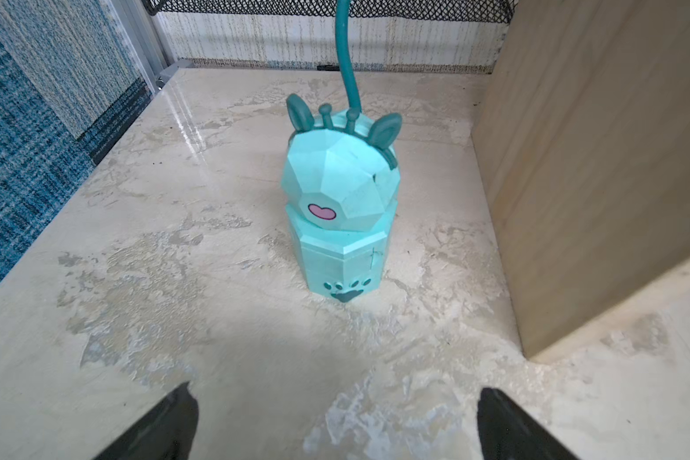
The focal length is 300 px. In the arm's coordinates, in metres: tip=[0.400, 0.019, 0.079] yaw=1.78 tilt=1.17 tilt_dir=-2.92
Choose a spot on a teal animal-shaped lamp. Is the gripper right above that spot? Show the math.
Teal animal-shaped lamp: pixel (340, 183)
Spot straight below the gripper: (342, 434)
Offset right in the image ~ 0.000 m
Offset up in the image ~ 0.075 m
Image right, in the arm's axes = (cos(yaw), sin(yaw)) = (cos(1.78), sin(1.78)) = (-0.208, 0.978)
Image up, in the arm's axes = (-sin(yaw), cos(yaw)) = (-0.978, -0.208)
Move = offset right * image right + offset up * image up = 0.000 * (-0.208, 0.978) + 0.075 * (-0.978, -0.208) = (-0.073, -0.016) m
New position = tip + move = (0.400, 0.019) + (-0.073, -0.016) = (0.327, 0.003) m
Distance to move = sqrt((-0.073)**2 + (-0.016)**2) = 0.075 m
Lined up (within 0.02 m)? 0.075 >= 0.02, so no
